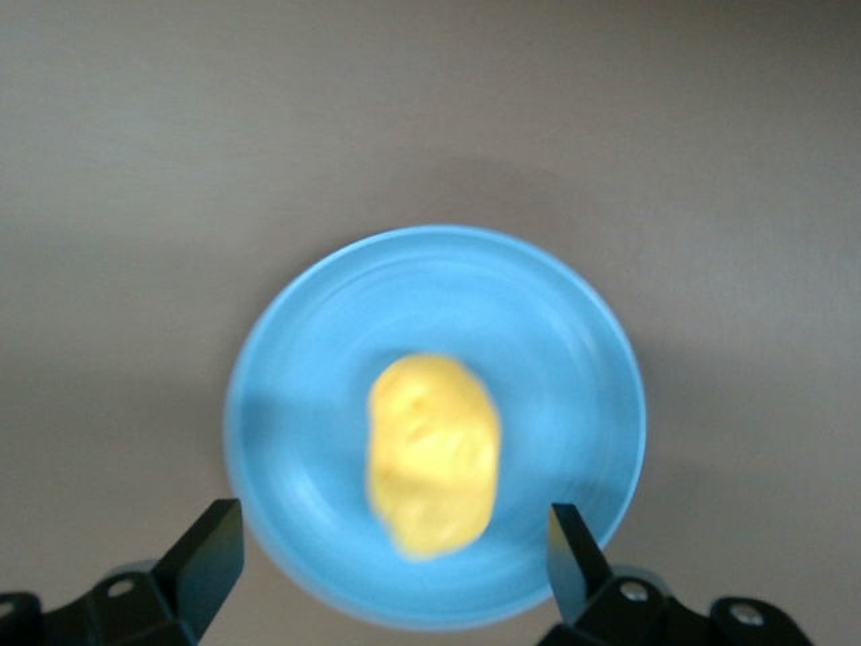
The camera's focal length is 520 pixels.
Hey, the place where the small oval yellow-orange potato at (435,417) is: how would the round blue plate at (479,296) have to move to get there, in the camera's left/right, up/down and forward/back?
Left 2.2 centimeters, then down 5.4 centimeters, then back 3.5 centimeters

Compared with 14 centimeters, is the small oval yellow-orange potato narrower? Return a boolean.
True

